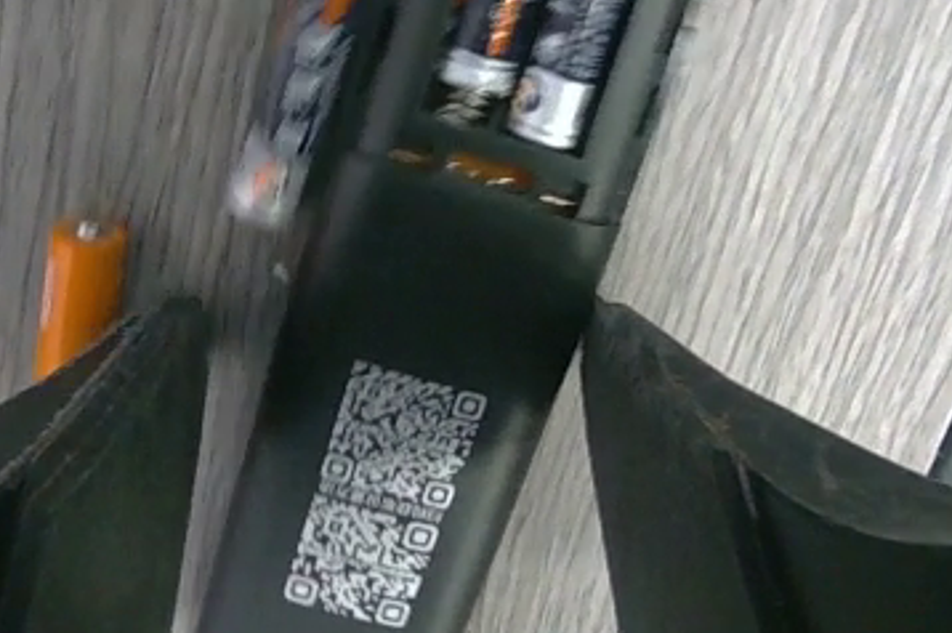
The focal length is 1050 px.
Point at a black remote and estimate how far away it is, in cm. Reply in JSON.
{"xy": [416, 530], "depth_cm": 14.3}
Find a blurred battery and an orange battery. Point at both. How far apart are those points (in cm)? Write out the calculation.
Blurred battery: at (315, 62), depth ≈ 13.4 cm
Orange battery: at (78, 299), depth ≈ 14.5 cm
Gap across the image ≈ 4.6 cm
Depth gap = 14.5 - 13.4 = 1.1 cm
Straight-line distance = sqrt(gap across the image^2 + depth gap^2) = sqrt(4.6^2 + 1.1^2) = 4.7 cm
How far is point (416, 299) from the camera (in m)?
0.13
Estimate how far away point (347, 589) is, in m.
0.15
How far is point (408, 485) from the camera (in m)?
0.14
